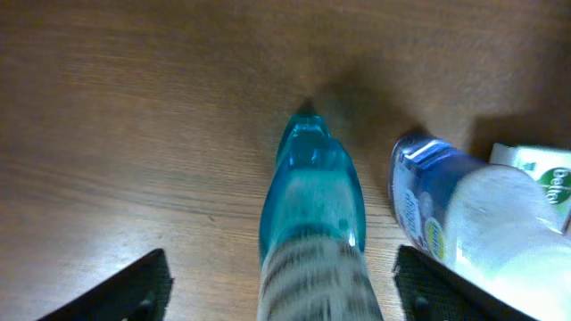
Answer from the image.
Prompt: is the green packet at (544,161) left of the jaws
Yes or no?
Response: No.

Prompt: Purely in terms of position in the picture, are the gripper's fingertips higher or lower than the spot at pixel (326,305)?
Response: Higher.

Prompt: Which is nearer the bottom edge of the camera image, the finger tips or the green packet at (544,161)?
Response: The finger tips.

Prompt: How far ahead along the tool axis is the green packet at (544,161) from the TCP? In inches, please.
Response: 4.2

